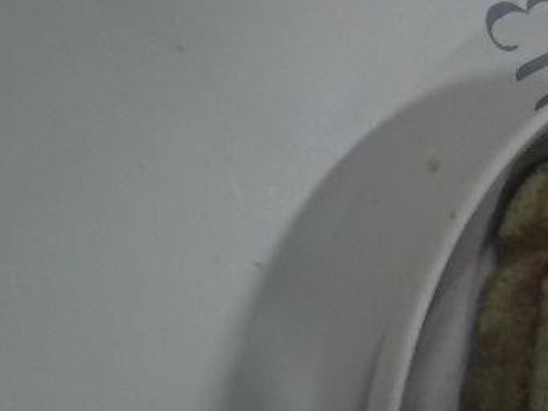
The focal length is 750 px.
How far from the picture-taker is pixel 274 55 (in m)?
0.161

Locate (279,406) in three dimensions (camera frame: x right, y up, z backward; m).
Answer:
(0.001, -0.043, -0.163)

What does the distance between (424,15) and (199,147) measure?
69mm

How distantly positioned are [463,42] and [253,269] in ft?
0.265

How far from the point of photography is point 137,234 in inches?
5.82

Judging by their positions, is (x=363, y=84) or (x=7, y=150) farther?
(x=363, y=84)

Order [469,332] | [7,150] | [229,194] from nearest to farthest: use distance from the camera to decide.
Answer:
[7,150] < [229,194] < [469,332]

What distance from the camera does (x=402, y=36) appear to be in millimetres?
178

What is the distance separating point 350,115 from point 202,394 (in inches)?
2.69

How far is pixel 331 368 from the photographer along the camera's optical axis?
16.9cm

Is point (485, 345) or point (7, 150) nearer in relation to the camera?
point (7, 150)

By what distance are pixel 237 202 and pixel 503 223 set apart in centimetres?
6.9

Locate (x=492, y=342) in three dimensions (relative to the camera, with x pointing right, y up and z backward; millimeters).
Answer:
(51, -32, -173)

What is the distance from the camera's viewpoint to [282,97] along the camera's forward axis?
0.162m

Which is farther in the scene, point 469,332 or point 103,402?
point 469,332

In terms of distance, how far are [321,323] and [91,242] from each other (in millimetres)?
54

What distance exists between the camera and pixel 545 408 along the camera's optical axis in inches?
6.15

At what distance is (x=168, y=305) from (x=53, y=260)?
24 mm

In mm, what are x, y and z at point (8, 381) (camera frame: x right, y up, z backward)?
(-46, -30, -137)

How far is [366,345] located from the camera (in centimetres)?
17.3

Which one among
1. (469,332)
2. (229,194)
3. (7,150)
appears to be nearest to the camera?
(7,150)

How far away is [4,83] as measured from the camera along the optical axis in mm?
136

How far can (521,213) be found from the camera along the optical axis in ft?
0.580
